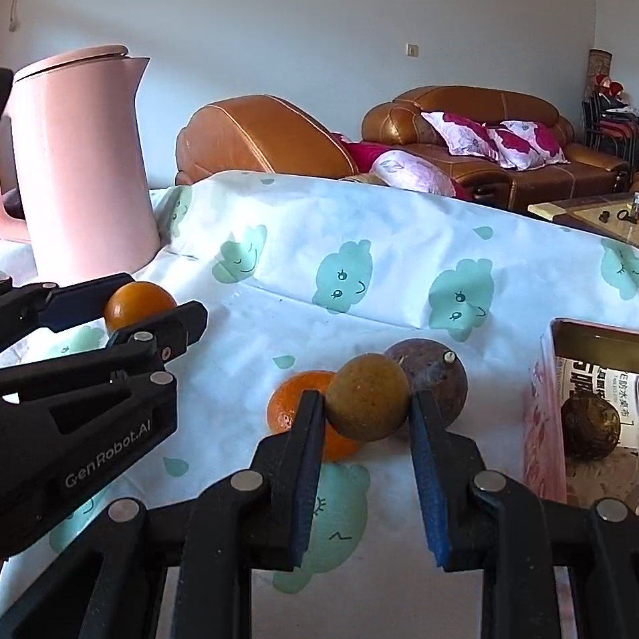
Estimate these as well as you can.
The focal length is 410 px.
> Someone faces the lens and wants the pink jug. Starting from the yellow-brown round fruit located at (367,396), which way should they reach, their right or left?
right
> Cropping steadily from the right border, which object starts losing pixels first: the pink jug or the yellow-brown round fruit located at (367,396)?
the yellow-brown round fruit
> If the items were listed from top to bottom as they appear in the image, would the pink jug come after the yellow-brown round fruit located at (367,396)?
no
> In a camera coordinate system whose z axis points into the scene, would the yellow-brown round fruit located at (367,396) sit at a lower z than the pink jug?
yes
